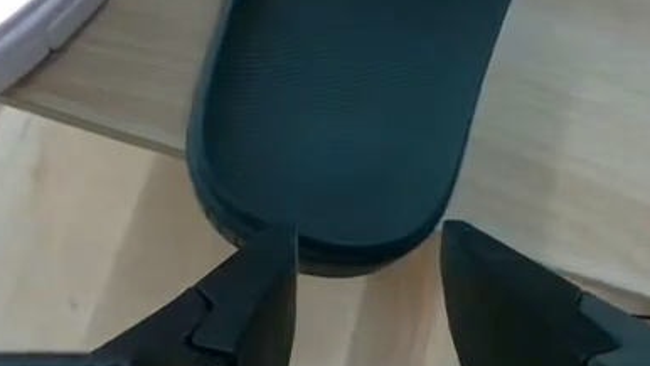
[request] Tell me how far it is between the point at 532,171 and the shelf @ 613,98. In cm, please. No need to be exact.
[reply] 5 cm
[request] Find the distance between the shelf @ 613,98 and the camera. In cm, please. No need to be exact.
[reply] 20 cm
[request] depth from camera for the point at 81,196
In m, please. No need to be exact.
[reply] 0.30 m
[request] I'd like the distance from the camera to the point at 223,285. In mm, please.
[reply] 77 mm
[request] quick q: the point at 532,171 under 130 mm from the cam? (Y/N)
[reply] N
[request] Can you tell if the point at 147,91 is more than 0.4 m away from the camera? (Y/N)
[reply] N
